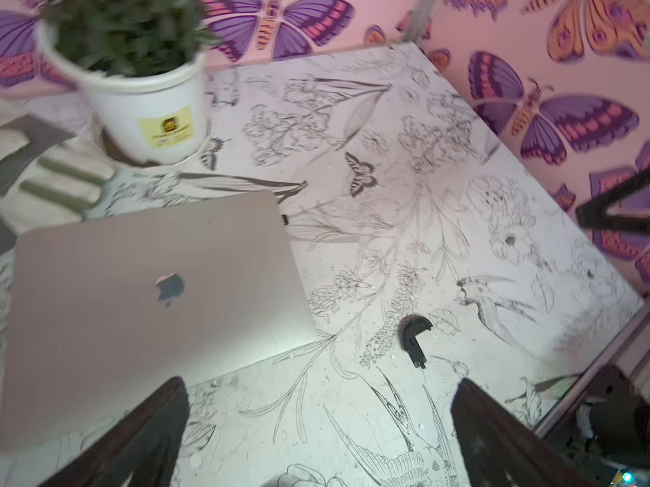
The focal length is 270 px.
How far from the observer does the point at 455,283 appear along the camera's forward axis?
0.422 meters

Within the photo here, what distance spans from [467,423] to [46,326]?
39.1 cm

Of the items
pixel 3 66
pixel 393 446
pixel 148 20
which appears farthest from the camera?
pixel 3 66

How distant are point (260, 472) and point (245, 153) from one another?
394 millimetres

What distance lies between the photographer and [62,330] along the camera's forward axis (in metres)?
0.286

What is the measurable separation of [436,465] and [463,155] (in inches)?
19.39

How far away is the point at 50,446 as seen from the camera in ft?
0.817

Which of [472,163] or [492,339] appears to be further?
[472,163]

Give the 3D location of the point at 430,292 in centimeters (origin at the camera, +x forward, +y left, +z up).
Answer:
(40.7, -15.6, -6.8)

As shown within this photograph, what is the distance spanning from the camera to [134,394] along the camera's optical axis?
279 mm

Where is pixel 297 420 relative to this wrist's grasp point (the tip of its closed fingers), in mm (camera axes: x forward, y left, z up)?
(208, 30, -134)

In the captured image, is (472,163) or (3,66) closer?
(3,66)

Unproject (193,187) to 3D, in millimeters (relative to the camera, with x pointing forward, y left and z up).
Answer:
(395, 191, 77)

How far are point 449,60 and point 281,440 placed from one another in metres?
0.803

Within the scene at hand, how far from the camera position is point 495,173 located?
1.808 ft

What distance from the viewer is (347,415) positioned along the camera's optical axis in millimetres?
317

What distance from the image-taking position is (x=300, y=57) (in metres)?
0.577

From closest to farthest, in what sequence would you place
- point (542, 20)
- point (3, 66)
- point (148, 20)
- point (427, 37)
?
point (148, 20), point (3, 66), point (542, 20), point (427, 37)

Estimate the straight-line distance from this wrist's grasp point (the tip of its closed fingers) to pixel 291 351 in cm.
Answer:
25.0

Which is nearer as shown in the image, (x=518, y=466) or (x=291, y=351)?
(x=518, y=466)

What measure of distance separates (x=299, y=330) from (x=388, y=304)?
13.2 cm

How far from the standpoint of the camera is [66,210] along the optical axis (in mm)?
325

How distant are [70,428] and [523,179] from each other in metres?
0.770

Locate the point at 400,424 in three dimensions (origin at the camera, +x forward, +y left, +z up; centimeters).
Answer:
(32.6, -8.8, -19.9)

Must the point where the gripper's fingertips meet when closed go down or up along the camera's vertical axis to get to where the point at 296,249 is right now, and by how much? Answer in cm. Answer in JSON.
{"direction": "up", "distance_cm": 4.1}

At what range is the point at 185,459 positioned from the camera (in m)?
0.270

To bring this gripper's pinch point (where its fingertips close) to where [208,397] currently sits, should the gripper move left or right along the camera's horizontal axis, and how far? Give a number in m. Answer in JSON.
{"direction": "left", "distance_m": 0.124}
